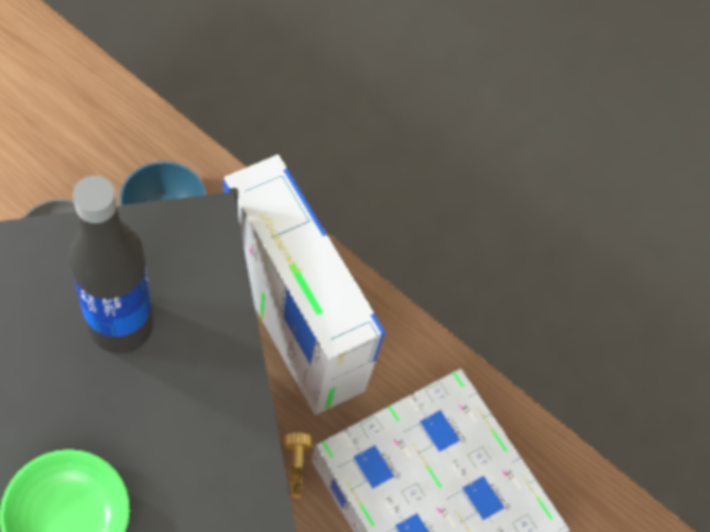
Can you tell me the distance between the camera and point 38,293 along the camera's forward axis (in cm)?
96.7

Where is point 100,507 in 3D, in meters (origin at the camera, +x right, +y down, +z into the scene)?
(-0.215, 0.205, 0.879)

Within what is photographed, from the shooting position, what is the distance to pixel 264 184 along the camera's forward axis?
1.088 meters

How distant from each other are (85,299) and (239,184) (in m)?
0.269

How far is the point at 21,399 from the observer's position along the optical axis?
918mm

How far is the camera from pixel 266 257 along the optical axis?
3.499ft

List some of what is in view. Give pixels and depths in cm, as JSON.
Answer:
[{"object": "bowl", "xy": [65, 512], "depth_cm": 87.4}, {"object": "box", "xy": [436, 495], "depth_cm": 107.0}]

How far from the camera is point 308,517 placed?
110.0 cm

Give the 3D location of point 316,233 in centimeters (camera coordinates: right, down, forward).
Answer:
(-3.8, -3.2, 106.9)

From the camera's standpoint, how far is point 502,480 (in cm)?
108.6

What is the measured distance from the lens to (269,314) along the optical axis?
3.783 feet

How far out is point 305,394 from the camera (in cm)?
115.3
